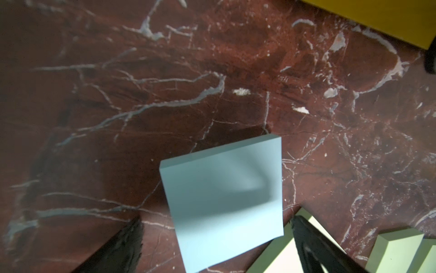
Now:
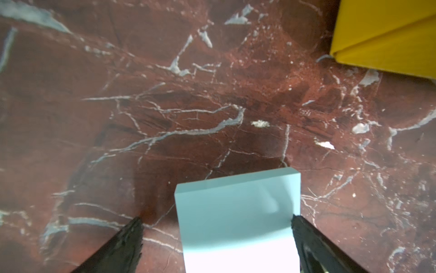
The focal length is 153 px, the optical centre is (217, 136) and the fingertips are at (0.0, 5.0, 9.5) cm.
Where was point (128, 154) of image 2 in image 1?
[101, 132]
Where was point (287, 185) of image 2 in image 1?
[269, 151]
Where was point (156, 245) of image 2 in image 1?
[144, 226]
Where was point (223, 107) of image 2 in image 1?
[203, 75]
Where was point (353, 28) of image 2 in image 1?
out of view
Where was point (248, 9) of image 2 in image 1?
out of view
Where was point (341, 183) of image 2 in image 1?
[315, 145]
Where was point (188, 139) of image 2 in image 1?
[168, 111]
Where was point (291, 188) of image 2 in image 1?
[272, 153]
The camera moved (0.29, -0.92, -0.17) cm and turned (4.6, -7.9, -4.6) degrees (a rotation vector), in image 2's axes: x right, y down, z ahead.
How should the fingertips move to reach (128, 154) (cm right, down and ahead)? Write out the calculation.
Match in image 1: (101, 132)
Lens distortion: small, but non-square pixels can throw off triangulation
Depth ≈ 8.9 cm
Right of the camera = (x - centre x) · depth / focal length = (128 - 217) · 8.9 / 153 = -5.2 cm
Down from the camera = (y - centre y) · depth / focal length = (154 - 136) · 8.9 / 153 = 1.0 cm
From the fingertips = (right, down, depth) - fingertips = (-5.2, 1.0, 8.9) - (0.0, 5.0, 9.5) = (-5.2, -4.0, -0.6) cm
Between the fingers? no
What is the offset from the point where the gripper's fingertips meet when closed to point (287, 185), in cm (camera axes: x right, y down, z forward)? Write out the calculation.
Match in image 1: (269, 151)
Lens distortion: small, but non-square pixels can throw off triangulation
Depth ≈ 9.2 cm
Right of the camera = (x - centre x) · depth / focal length = (287 - 217) · 9.2 / 153 = 4.2 cm
Down from the camera = (y - centre y) · depth / focal length = (185 - 136) · 9.2 / 153 = 2.9 cm
From the fingertips = (right, down, depth) - fingertips = (4.2, 2.9, 9.2) - (0.0, 5.0, 9.5) = (4.2, -2.1, -0.3) cm
Between the fingers? no
